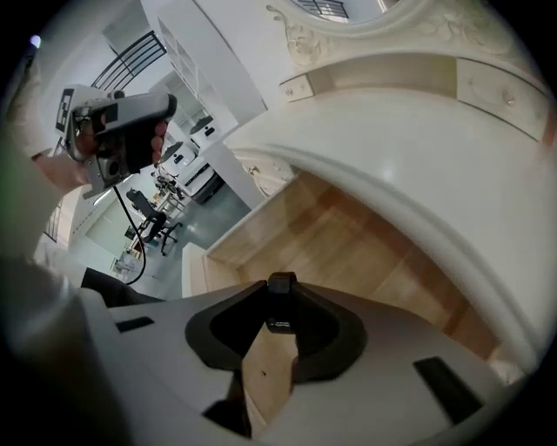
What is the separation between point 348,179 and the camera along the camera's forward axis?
8.7 centimetres

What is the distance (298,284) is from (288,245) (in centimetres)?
13.2

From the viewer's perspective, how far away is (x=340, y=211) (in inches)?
8.60

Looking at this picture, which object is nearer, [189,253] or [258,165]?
[189,253]

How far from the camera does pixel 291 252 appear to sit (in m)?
0.217

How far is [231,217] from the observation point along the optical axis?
1.618m

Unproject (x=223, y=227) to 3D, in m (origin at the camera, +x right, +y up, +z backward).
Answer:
(-0.692, -0.096, -1.590)

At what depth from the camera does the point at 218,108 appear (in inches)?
40.27

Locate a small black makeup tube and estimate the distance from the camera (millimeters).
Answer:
(281,286), 98 millimeters

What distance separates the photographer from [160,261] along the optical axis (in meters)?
2.040

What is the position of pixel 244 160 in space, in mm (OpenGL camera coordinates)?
(-107, 193, -400)

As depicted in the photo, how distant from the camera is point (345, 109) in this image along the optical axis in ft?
0.513

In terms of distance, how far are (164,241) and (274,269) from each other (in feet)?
9.799

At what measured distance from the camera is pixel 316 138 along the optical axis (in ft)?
0.443

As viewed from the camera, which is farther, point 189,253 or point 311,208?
point 311,208

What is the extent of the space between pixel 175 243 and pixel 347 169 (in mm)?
2831

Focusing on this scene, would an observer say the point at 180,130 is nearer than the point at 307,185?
No

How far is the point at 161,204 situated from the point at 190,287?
149.77 inches
